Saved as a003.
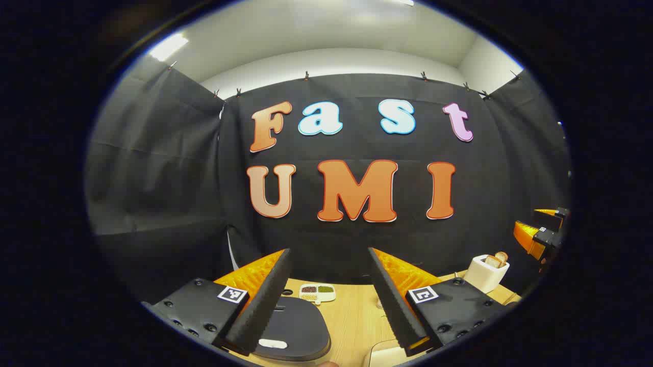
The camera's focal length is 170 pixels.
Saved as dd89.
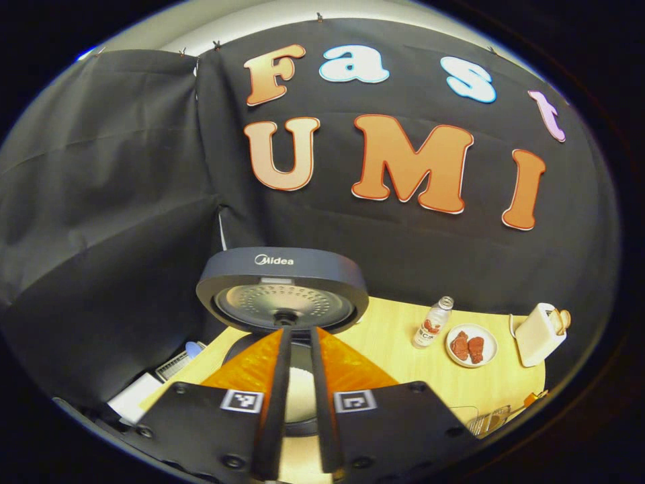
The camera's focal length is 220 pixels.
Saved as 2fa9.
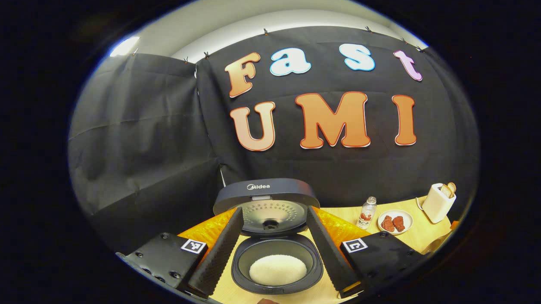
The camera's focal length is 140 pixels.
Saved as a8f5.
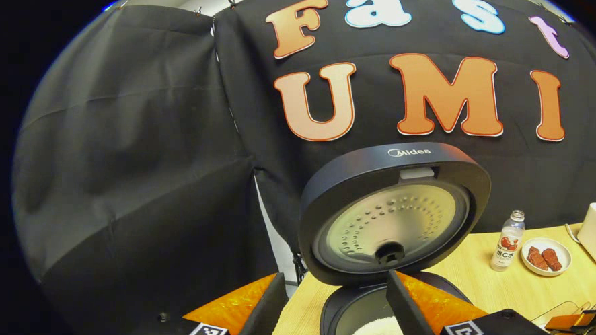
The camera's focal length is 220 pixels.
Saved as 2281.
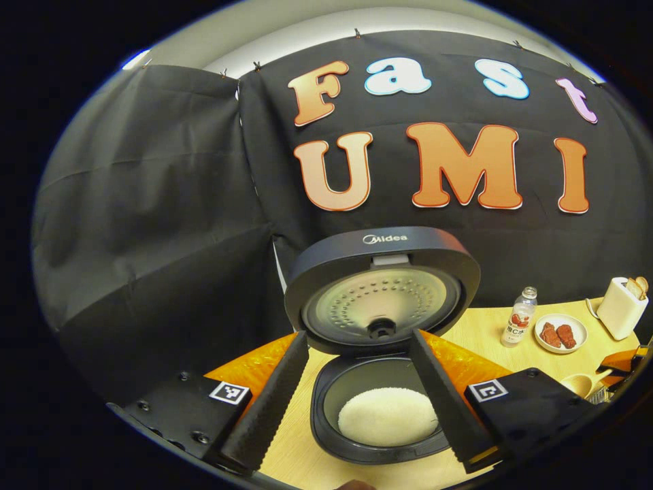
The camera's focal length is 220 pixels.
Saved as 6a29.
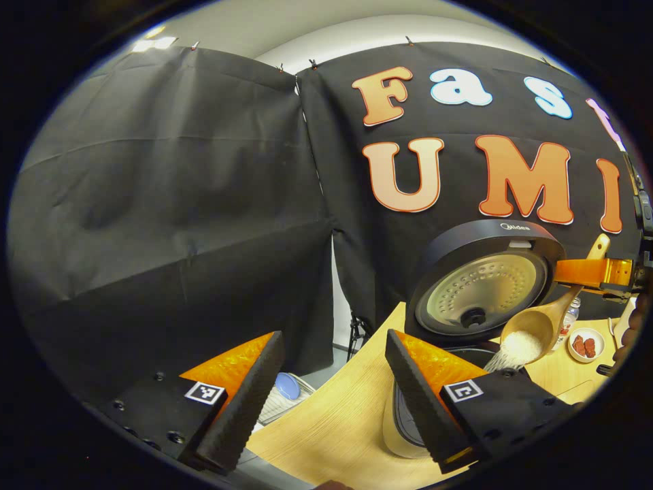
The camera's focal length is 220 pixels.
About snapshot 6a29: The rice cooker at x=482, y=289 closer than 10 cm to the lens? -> Nope
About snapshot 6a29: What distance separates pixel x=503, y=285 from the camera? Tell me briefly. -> Maybe 22.8 cm.
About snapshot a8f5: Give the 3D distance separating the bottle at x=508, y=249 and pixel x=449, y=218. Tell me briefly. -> Somewhere around 37.5 cm.
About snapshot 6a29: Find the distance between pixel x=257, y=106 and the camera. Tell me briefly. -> Estimated at 72.6 cm.
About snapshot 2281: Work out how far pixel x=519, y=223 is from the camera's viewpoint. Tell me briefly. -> 45.1 cm or so.
